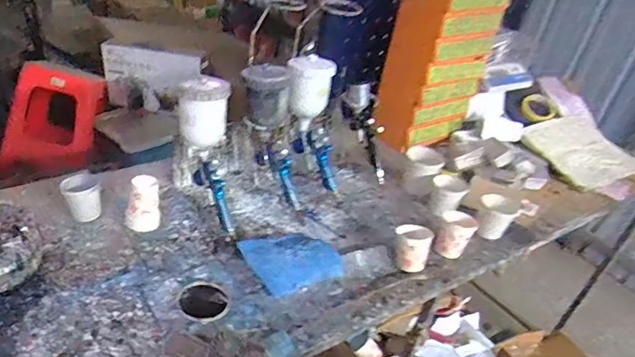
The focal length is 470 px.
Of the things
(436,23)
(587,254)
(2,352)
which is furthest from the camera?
(587,254)

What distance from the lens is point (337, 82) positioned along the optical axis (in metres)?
1.164

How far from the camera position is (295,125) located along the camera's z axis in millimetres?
1084

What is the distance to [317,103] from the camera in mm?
1031

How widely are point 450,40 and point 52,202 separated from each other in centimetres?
95.6

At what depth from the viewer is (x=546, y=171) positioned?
121.3 cm

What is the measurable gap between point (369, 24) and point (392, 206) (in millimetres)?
479

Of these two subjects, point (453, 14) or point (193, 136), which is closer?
point (193, 136)

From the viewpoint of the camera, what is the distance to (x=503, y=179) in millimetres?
1151

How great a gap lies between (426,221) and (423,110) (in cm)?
33.6

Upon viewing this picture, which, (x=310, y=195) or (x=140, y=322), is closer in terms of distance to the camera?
(x=140, y=322)

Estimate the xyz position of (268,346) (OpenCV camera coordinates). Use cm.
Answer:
(-7.9, 26.6, 72.5)

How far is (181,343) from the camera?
47.9 centimetres

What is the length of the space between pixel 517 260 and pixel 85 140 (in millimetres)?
1715

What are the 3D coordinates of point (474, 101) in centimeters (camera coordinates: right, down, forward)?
(39.9, -19.7, 131.6)

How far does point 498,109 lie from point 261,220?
28.10 inches

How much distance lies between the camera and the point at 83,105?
156.6 cm

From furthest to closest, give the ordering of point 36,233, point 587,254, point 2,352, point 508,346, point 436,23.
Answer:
1. point 587,254
2. point 508,346
3. point 436,23
4. point 36,233
5. point 2,352

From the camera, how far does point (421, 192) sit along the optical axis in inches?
43.47

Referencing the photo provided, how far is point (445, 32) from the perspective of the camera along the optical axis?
1143 mm

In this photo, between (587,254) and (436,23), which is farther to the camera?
(587,254)

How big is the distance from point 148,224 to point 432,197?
2.005 feet

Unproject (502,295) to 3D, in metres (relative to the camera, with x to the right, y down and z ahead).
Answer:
(0.723, 0.469, 1.971)
